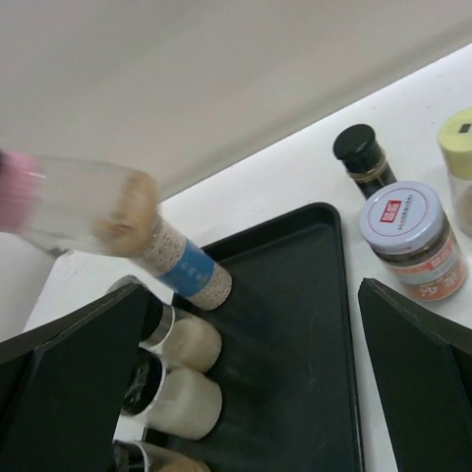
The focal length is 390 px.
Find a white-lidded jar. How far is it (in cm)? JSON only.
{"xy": [405, 226], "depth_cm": 27.9}
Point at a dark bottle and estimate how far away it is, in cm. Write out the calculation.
Position in the image: (357, 149)
Opposite edges: (346, 169), (380, 149)
Apparent size = √((380 - 346)² + (169 - 149)²) = 39 px
True size ≈ 3.5 cm
Distance from the camera = focal length × true size / apparent size = 390 × 3.5 / 39 = 35.0 cm
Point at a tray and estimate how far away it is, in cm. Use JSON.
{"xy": [285, 374], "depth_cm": 37.7}
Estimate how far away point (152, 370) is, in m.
0.341
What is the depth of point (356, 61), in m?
0.553
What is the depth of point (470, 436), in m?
0.069
